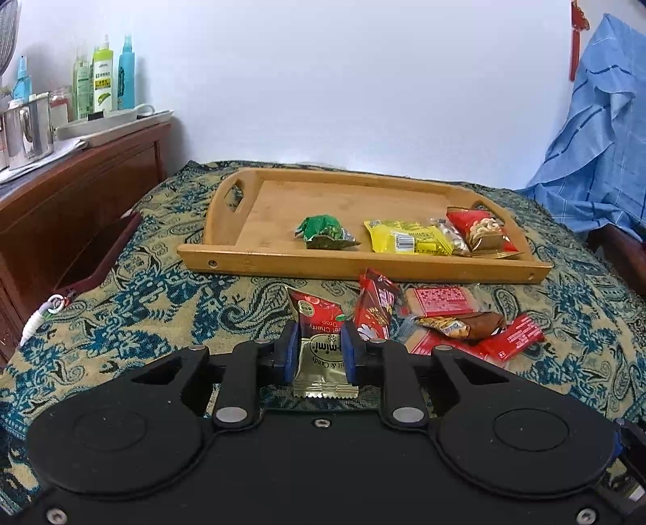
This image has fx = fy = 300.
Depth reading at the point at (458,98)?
0.59 m

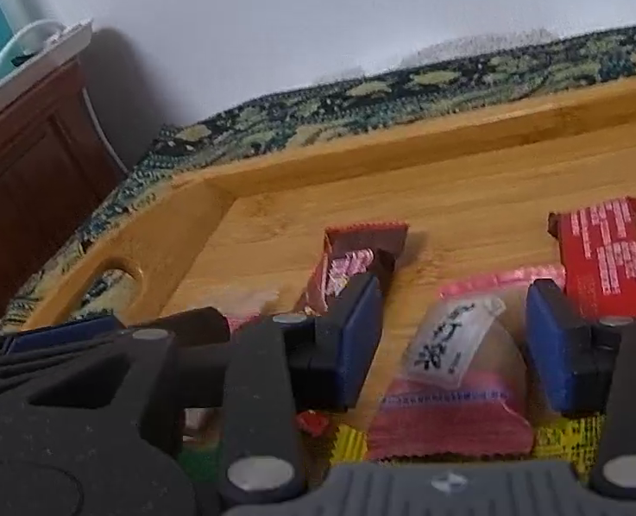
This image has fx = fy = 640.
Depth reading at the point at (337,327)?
0.11 m

